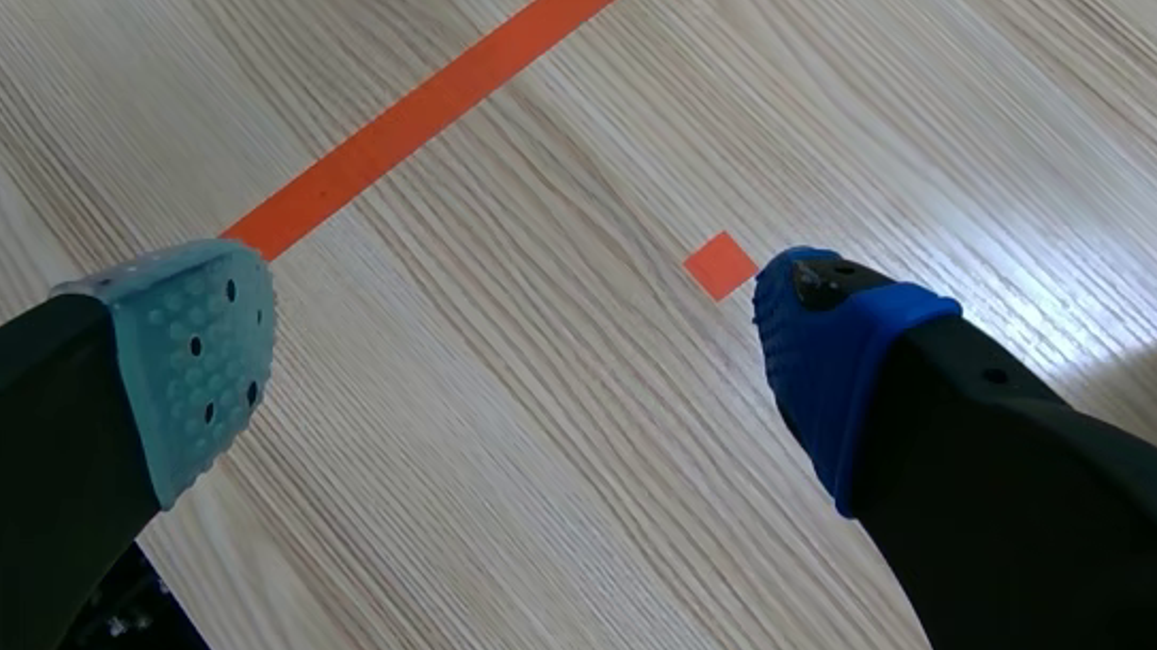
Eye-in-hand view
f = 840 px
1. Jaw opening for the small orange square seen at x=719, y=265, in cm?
2.0 centimeters
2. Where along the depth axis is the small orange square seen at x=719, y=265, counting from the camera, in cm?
30.2 centimeters
